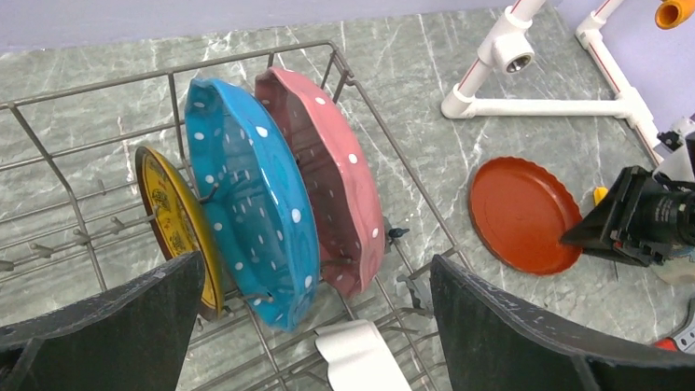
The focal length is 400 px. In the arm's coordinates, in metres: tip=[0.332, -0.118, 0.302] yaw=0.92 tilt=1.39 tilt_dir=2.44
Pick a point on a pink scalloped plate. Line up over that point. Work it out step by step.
Pink scalloped plate: at (315, 130)
Where the gripper would land: (258, 369)
Error right in the image: about 0.008 m
Error up in the image: about 0.109 m
Image right, in the arm's axes = (cos(yaw), sin(yaw)) = (cos(0.92), sin(0.92)) = (0.606, 0.796)
Image up, in the arm's axes = (-sin(yaw), cos(yaw)) = (-0.796, 0.606)
Move = error right * image right + error up * image up = 0.008 * (0.606, 0.796) + 0.109 * (-0.796, 0.606) = (-0.082, 0.072) m
New position = tip + move = (0.332, -0.118) + (-0.082, 0.072) = (0.250, -0.046) m
Distance to move = sqrt((-0.082)^2 + 0.072^2) = 0.109 m
Lined up before moving (within 0.02 m)? 0.109 >= 0.02, so no
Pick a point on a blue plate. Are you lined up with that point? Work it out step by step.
Blue plate: at (258, 209)
Where the gripper would land: (258, 369)
Error right in the image: about -0.020 m
Error up in the image: about 0.092 m
Image right, in the arm's axes = (cos(yaw), sin(yaw)) = (cos(0.92), sin(0.92)) = (0.606, 0.796)
Image up, in the arm's axes = (-sin(yaw), cos(yaw)) = (-0.796, 0.606)
Move = error right * image right + error up * image up = -0.020 * (0.606, 0.796) + 0.092 * (-0.796, 0.606) = (-0.085, 0.040) m
New position = tip + move = (0.332, -0.118) + (-0.085, 0.040) = (0.247, -0.078) m
Distance to move = sqrt((-0.085)^2 + 0.040^2) = 0.094 m
Lined up (within 0.02 m)? 0.094 >= 0.02, so no
